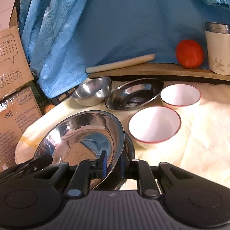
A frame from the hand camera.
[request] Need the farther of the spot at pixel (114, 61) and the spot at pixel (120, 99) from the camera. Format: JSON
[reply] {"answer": "spot at pixel (114, 61)"}
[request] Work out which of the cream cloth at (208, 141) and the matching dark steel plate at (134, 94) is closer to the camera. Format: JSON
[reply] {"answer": "cream cloth"}
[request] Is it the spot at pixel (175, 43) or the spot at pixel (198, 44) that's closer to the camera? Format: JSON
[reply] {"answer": "spot at pixel (198, 44)"}
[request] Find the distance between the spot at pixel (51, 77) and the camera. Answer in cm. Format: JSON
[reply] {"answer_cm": 37.8}
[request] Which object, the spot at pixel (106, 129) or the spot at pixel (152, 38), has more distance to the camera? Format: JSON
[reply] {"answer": "spot at pixel (152, 38)"}
